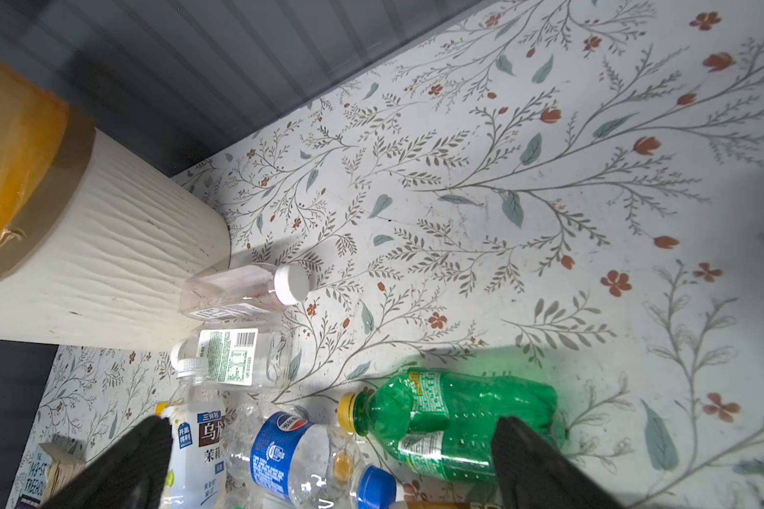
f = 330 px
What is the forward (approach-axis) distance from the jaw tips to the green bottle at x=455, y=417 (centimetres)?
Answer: It's 9.0 centimetres.
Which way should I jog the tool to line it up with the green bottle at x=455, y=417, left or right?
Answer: Going by the photo, right.
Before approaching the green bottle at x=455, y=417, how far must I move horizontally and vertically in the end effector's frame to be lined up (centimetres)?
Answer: Move the gripper 8.0 centimetres right and 10.8 centimetres down.
